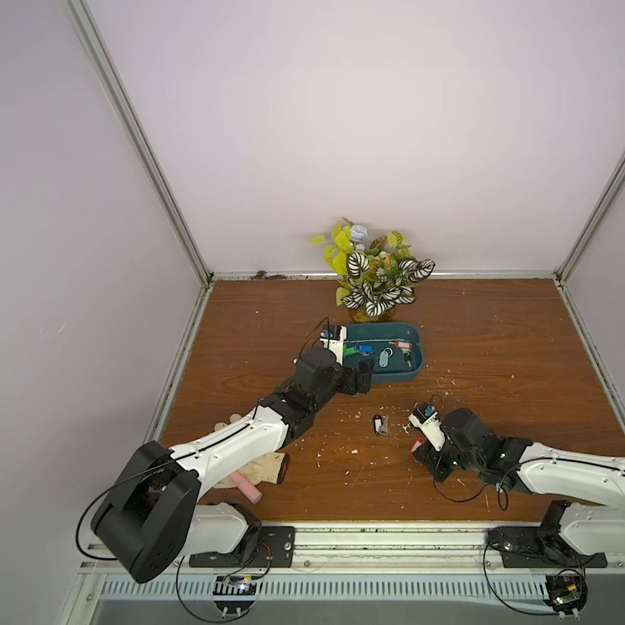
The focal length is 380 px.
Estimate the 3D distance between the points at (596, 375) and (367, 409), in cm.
63.1
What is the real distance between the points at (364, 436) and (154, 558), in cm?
53.7
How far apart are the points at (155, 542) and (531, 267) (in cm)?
123.6
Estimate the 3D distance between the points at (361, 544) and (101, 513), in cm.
50.5
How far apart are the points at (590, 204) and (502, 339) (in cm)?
45.2
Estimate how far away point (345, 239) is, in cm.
97.7
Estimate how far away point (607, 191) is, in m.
1.010
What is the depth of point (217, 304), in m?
1.198
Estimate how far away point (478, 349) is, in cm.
106.2
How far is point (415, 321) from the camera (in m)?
1.121
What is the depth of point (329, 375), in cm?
66.9
